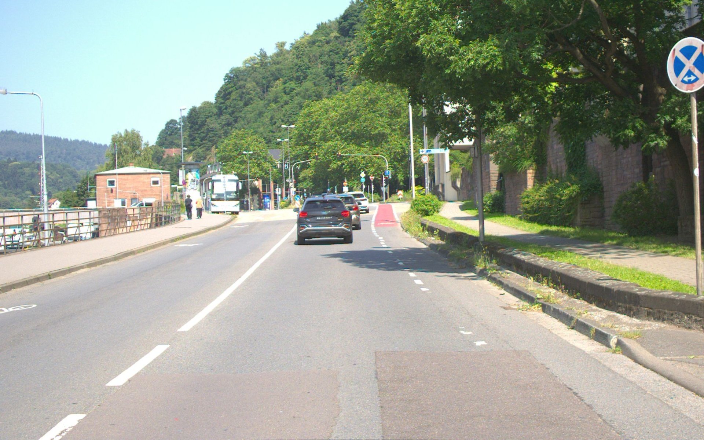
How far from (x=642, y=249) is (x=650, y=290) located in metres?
11.4

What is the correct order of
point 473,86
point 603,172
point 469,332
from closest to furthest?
point 469,332 → point 473,86 → point 603,172

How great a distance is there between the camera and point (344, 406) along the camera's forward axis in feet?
30.0

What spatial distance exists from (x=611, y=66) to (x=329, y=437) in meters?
22.1

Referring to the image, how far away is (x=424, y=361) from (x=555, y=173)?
37725mm

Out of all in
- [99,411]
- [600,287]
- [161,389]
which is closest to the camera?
[99,411]

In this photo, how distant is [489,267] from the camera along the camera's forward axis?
79.9 feet

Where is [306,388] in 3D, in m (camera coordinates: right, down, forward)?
(-0.34, 1.36, 9.92)

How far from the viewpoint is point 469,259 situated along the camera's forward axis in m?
28.3

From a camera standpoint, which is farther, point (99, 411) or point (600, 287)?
point (600, 287)

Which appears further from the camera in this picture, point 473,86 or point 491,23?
point 473,86

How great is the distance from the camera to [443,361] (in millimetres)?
11594

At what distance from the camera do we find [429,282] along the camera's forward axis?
73.8 ft

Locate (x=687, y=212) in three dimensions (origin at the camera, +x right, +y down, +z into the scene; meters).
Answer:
(7.82, -0.07, 29.09)

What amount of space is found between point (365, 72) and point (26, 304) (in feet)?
34.8

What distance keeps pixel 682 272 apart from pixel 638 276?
4.47 feet

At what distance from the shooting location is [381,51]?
27639mm

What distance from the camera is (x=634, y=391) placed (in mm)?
10009

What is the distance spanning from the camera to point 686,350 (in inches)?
459

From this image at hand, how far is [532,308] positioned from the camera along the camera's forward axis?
16850 millimetres

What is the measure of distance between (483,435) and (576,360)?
3.91m

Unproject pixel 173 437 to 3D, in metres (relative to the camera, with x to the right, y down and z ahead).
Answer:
(-1.14, 1.42, 8.11)

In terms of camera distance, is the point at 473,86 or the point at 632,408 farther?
the point at 473,86
